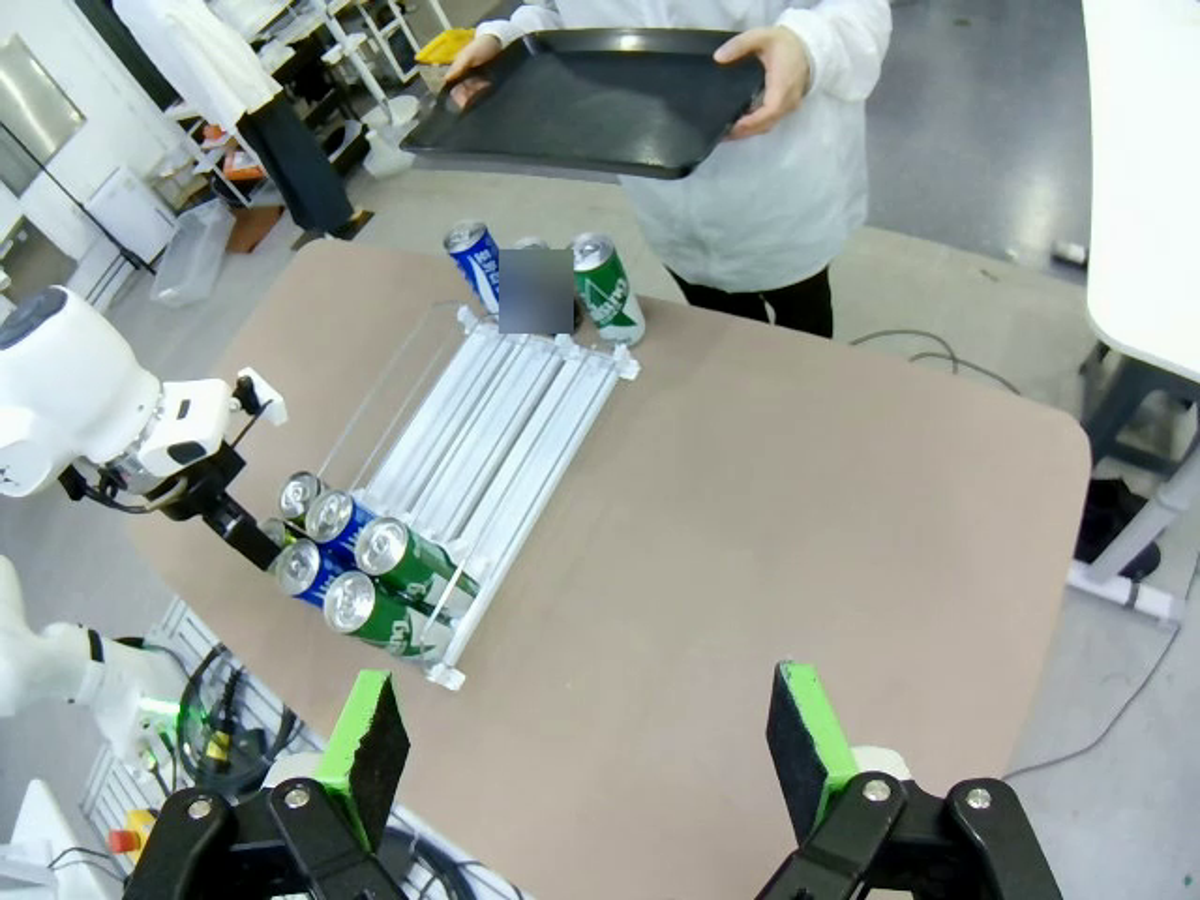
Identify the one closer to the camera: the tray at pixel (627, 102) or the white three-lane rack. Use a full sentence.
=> Of the tray at pixel (627, 102) and the white three-lane rack, the camera is closer to the tray.
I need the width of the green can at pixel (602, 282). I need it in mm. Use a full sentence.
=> To grasp the green can at pixel (602, 282), the gripper must open about 52 millimetres.
